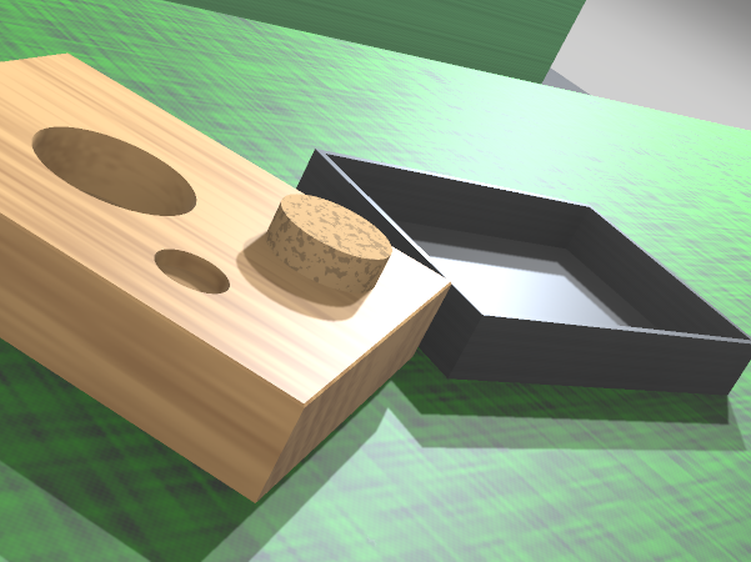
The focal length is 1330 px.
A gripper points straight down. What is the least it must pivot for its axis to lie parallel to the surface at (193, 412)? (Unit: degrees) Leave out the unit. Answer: 0
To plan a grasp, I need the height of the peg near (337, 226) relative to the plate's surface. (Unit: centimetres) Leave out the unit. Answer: 0.9
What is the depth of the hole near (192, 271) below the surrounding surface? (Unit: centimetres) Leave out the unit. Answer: 0.4
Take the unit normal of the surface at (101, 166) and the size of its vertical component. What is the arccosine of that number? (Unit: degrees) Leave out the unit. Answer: 90
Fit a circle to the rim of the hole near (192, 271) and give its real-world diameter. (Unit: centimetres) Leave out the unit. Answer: 1.6
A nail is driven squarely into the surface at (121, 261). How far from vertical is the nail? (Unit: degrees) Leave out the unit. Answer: 0
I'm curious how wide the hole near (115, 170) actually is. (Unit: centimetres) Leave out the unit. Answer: 3.8
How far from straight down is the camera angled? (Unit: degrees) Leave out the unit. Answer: 69
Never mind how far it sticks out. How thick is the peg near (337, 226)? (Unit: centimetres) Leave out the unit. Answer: 2.7
